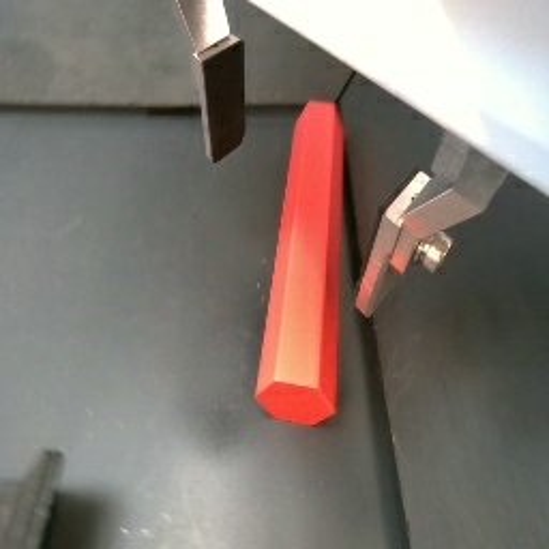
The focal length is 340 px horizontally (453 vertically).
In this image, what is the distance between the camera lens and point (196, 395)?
0.511 ft

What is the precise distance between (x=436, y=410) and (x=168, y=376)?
0.117 metres

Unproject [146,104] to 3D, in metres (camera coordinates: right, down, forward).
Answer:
(-0.094, -0.100, 0.258)

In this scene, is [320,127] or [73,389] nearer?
[73,389]

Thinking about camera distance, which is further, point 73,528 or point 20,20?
point 20,20

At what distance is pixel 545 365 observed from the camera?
0.107m

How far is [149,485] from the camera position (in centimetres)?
13.8

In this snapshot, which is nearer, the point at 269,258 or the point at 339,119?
the point at 269,258

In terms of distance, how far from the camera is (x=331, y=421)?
5.89 inches

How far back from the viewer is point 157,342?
0.556 feet

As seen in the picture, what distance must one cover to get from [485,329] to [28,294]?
0.221 metres

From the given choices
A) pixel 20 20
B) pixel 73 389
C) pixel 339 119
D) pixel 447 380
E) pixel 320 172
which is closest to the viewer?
pixel 447 380

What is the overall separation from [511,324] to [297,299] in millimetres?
79

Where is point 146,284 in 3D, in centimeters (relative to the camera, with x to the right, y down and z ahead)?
(-6.7, 0.3, 18.7)

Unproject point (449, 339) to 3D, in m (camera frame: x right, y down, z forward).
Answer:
(0.072, 0.019, 0.132)

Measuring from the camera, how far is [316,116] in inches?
8.27

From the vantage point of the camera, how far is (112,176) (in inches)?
9.06

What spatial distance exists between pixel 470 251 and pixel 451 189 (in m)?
0.061

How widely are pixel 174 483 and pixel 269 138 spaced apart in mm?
184

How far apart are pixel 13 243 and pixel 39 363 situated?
0.074 metres

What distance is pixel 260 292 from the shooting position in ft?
0.602

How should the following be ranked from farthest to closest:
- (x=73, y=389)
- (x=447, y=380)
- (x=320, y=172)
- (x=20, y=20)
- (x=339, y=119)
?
(x=20, y=20) > (x=339, y=119) > (x=320, y=172) > (x=73, y=389) > (x=447, y=380)

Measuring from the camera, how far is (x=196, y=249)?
0.651 feet
